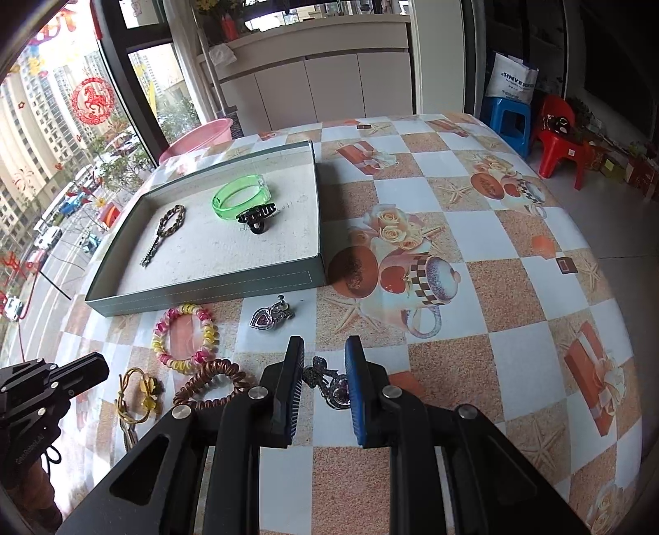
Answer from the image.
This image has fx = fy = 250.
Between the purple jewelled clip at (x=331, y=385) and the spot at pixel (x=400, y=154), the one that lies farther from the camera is the spot at pixel (x=400, y=154).
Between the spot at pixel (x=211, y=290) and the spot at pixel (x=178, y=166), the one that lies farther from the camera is the spot at pixel (x=178, y=166).
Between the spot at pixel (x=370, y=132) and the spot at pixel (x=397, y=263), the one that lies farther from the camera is the spot at pixel (x=370, y=132).
